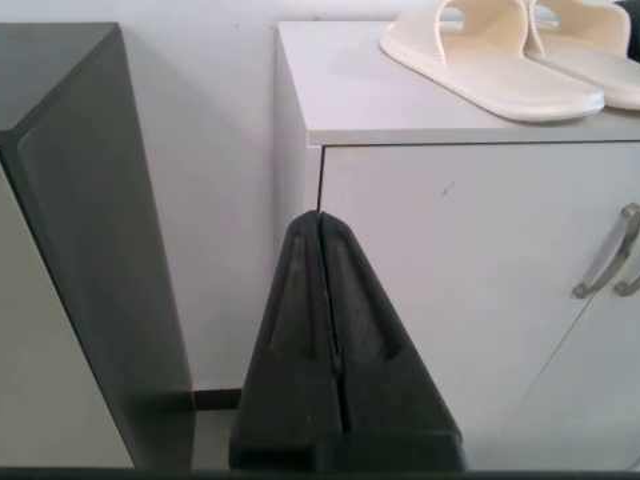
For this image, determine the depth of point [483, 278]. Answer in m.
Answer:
Around 0.372 meters.
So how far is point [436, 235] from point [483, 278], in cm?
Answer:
Around 6.8 centimeters.
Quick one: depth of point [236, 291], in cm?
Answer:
Around 72.3 centimeters.
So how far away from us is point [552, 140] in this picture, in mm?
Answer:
Around 309 millimeters.
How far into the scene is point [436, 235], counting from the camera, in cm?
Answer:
Around 33.7 centimeters.
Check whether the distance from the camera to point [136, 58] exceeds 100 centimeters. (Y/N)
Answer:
N.
